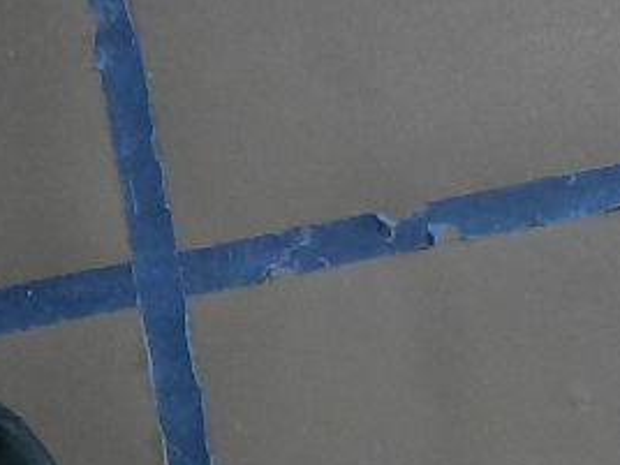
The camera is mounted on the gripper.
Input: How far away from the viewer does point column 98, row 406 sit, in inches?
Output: approx. 8.8 in
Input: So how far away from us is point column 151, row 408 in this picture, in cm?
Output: approx. 22.2 cm
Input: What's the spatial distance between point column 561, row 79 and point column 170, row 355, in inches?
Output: approx. 4.0 in
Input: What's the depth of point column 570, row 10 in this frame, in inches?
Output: approx. 9.2 in
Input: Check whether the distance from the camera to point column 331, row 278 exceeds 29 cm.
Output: no
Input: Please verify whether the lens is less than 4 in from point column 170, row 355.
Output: no
